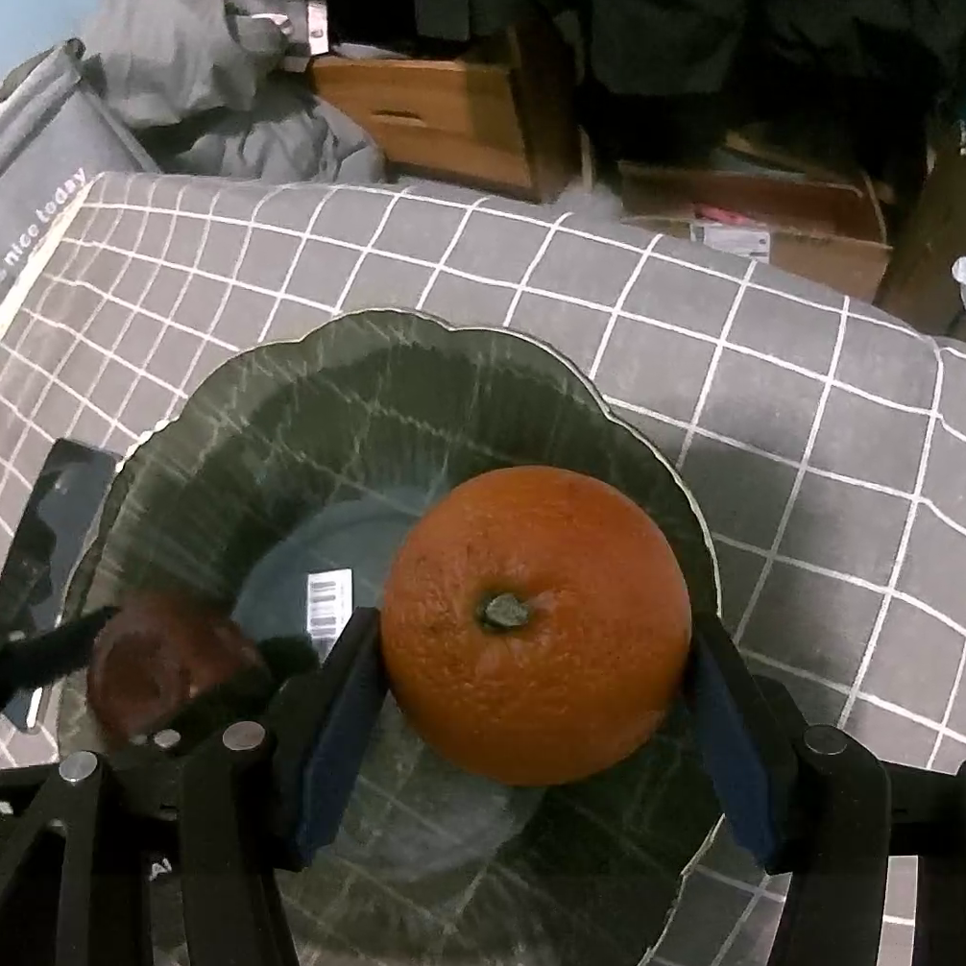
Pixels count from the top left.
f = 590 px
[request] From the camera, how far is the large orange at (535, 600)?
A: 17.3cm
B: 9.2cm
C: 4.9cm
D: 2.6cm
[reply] B
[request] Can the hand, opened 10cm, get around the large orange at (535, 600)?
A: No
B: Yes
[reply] B
